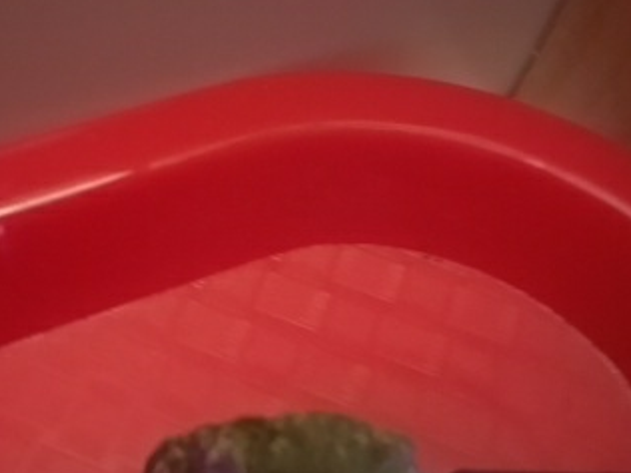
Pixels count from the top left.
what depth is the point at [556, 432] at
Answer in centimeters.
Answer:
9 centimeters.
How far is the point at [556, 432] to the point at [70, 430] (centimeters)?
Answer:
6 centimeters.
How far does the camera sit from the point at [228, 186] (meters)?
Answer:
0.09 meters.
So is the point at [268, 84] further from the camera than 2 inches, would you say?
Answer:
Yes.
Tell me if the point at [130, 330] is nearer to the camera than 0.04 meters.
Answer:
No.
